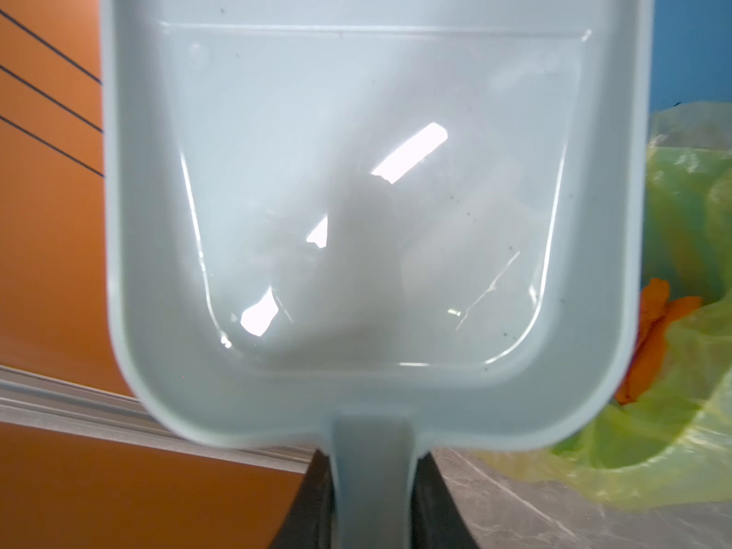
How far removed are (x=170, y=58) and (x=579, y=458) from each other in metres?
0.233

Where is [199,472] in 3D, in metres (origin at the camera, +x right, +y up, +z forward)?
(-0.279, -0.310, 0.528)

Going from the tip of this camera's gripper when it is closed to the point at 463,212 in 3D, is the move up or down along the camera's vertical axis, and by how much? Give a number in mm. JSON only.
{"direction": "up", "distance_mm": 66}

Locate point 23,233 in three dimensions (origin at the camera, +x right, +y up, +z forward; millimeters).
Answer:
(-337, 38, 309)

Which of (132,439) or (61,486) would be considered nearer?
(61,486)

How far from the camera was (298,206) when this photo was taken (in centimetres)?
8.4

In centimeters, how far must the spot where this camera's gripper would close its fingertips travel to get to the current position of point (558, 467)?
13.8

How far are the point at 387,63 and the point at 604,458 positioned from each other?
204 millimetres

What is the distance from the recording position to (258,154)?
8.1 centimetres

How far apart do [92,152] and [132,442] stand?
41.7cm

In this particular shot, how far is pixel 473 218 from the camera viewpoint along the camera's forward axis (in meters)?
0.085

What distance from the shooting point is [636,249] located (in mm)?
64

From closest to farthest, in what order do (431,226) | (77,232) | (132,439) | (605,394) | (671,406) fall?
(605,394)
(431,226)
(671,406)
(77,232)
(132,439)

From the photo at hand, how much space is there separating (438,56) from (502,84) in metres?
0.018

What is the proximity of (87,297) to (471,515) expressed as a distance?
56.0cm

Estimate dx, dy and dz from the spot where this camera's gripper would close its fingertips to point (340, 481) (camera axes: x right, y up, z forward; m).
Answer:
(-0.007, 0.004, -0.021)

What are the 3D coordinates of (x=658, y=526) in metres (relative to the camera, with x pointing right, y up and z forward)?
(0.294, -0.236, 0.306)

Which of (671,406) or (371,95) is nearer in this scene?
(371,95)

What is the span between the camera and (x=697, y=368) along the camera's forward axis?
16.0 cm

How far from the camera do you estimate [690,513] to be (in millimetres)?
295

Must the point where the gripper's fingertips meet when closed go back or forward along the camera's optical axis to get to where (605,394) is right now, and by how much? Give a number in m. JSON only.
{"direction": "back", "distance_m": 0.030}

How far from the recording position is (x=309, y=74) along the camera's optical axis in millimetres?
77

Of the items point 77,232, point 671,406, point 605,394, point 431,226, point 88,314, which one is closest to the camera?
point 605,394

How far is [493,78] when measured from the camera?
0.256 ft

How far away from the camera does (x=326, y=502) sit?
0.076m

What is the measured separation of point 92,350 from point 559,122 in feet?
1.828

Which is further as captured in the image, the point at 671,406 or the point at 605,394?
the point at 671,406
